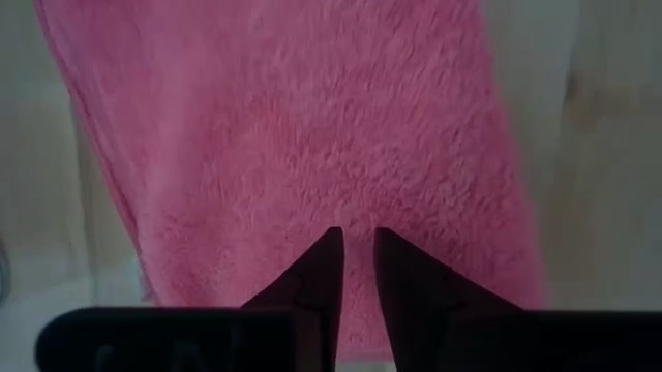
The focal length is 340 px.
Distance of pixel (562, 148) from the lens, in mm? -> 105 millimetres.
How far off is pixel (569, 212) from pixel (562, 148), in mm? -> 21 millimetres.
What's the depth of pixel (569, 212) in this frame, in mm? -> 107 millimetres.
